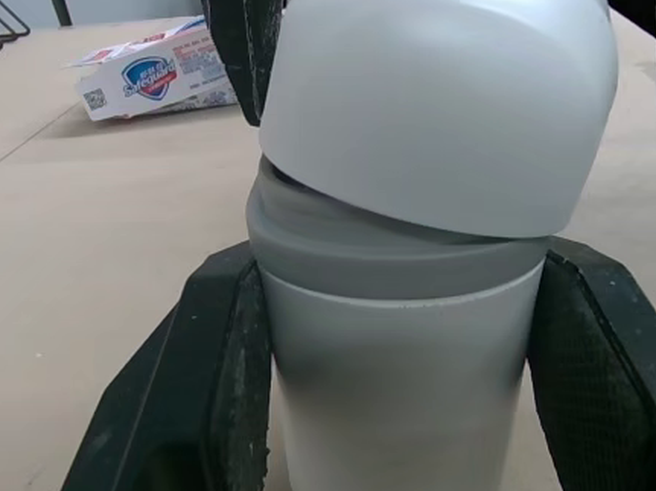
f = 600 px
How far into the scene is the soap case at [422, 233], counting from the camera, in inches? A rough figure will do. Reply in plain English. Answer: The photo places the soap case at [422, 233] at a depth of 3 inches.
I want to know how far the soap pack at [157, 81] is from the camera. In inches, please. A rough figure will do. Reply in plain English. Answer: The soap pack at [157, 81] appears at a camera distance of 13 inches.
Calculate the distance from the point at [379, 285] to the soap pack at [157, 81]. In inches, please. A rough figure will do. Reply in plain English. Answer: The vector from the point at [379, 285] to the soap pack at [157, 81] has a length of 12 inches.
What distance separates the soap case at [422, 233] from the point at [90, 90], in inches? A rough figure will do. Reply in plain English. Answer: The point at [90, 90] lies at a distance from the soap case at [422, 233] of about 12 inches.
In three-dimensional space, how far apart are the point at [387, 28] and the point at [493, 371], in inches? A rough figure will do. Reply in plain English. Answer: Measured point to point, the point at [387, 28] and the point at [493, 371] are 2 inches apart.
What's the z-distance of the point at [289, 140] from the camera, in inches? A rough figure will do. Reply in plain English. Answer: The range from the camera to the point at [289, 140] is 3 inches.
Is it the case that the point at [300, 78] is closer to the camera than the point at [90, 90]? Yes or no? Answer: yes
